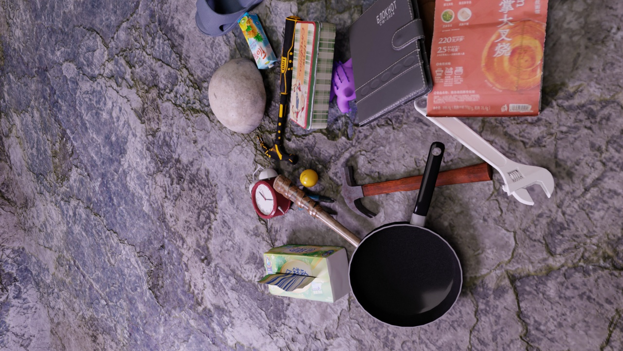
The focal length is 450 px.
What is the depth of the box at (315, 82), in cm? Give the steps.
Edge pixels: (315, 21), (308, 129)
Actual size ≈ 21.8 cm
Size in pixels = √((315 − 308)² + (129 − 21)²) = 108 px
Depth = focal length × actual size ÷ size in pixels = 450 × 21.8 ÷ 108 = 90.8 cm
